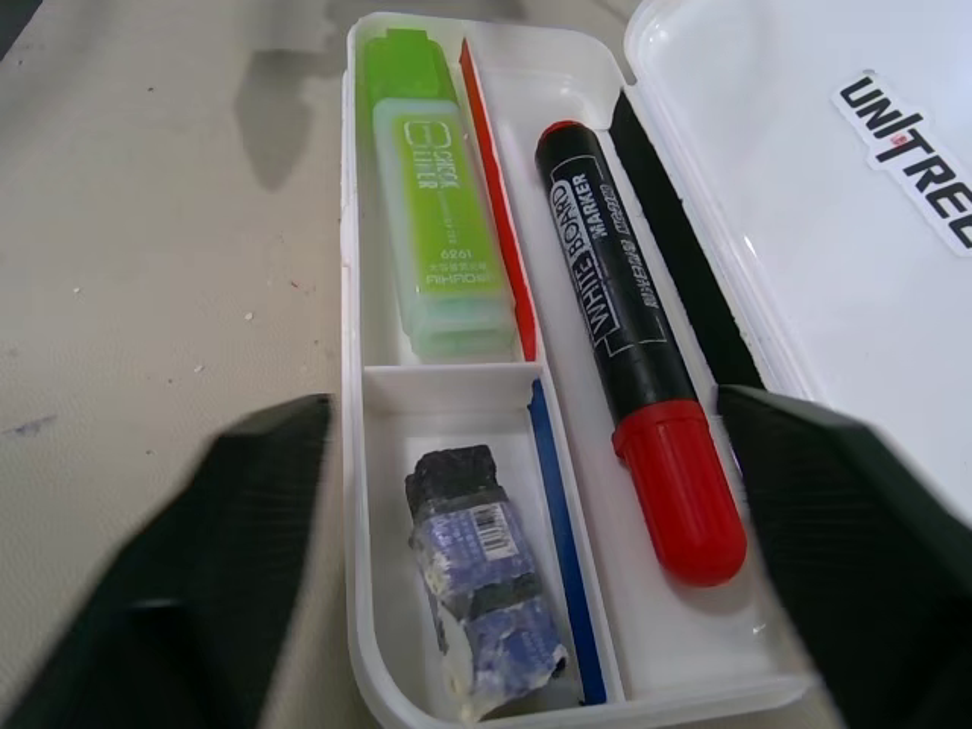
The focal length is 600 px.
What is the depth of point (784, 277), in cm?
14.1
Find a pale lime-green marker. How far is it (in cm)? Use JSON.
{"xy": [453, 289], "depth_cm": 13.3}
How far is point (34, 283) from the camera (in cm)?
14.5
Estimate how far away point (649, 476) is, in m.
0.121
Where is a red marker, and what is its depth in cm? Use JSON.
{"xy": [662, 439], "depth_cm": 12.1}
